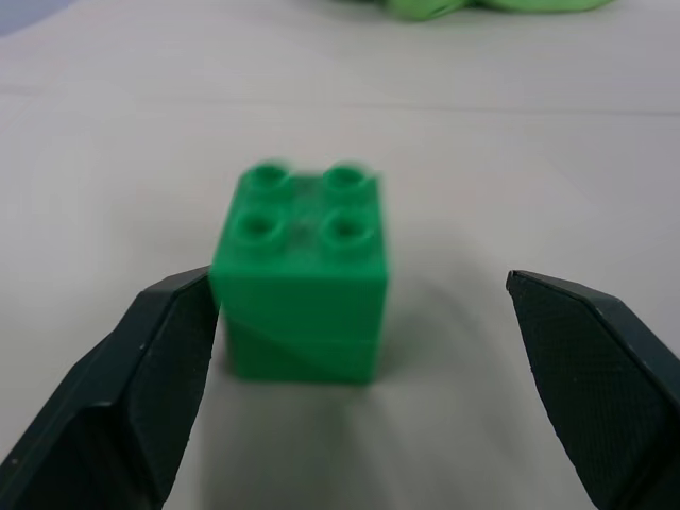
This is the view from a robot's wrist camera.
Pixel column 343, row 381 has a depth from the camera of 10 cm.
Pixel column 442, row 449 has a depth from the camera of 9 cm.
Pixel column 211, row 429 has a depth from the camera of 9 cm.
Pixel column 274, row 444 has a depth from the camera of 9 cm.
